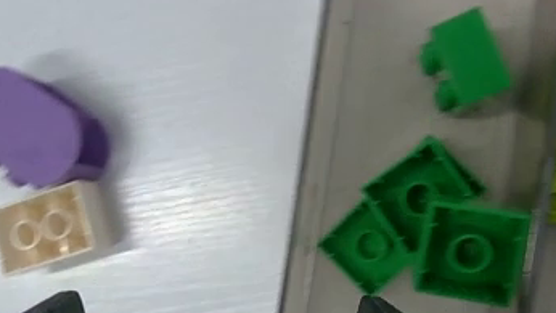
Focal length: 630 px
If the wrist turned the camera toward the dark green lego at (463,50), would it be turning left or right? Answer: Right
Sliding the camera sideways to get the small green brick at (474,246) out of the shot quickest, which way should it move, right or left? Answer: Left
Gust hitting the dark green lego at (463,50) on its centre-facing side: would it move left or right in the photo? Answer: Right
